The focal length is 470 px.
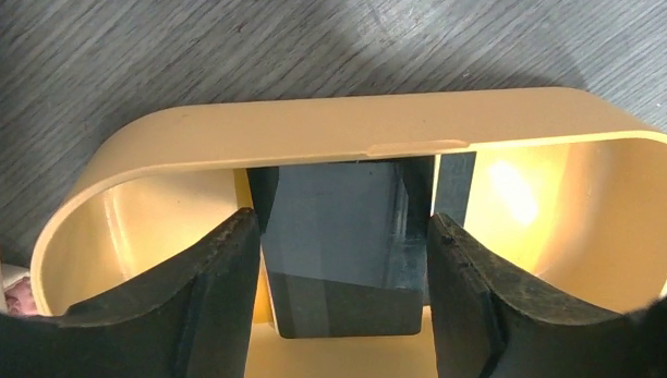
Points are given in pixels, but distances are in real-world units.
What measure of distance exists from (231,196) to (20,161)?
0.064m

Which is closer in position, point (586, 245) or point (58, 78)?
point (58, 78)

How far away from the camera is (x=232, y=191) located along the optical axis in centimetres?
15.5

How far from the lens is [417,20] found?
13.9 centimetres

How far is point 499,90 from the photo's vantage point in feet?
0.476

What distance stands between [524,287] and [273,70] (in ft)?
0.306

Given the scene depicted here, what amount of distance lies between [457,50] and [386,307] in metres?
0.093

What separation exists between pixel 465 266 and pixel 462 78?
0.250ft

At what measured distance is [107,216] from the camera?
0.153 meters

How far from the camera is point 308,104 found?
0.449 ft

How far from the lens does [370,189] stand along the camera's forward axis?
14.1 cm

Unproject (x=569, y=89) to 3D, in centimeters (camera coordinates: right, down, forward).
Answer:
(7.7, -3.2, 15.0)

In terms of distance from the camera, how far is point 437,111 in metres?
0.129

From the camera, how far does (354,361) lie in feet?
0.589

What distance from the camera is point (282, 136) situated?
0.383ft

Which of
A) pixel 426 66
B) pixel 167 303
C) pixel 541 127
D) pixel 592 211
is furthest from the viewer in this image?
pixel 592 211

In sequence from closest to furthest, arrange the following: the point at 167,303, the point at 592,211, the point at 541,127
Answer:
the point at 167,303 < the point at 541,127 < the point at 592,211

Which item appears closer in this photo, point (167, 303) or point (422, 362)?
point (167, 303)

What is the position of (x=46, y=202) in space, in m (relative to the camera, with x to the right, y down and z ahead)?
(-0.092, 0.004, 0.153)

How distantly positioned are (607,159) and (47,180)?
187 mm

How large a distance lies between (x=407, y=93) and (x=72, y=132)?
10.3 centimetres

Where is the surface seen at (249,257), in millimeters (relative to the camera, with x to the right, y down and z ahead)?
(-23, 19, 133)

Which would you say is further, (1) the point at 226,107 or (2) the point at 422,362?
(2) the point at 422,362
